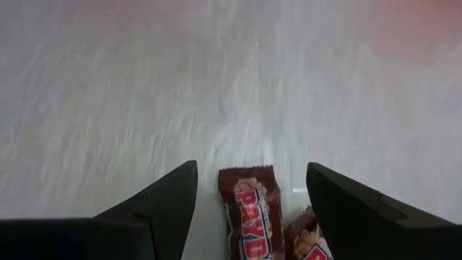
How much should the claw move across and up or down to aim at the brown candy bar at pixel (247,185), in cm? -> Left: 0.0 cm, down: 2.8 cm.
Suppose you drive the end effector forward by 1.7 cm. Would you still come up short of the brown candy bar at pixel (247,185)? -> Yes.
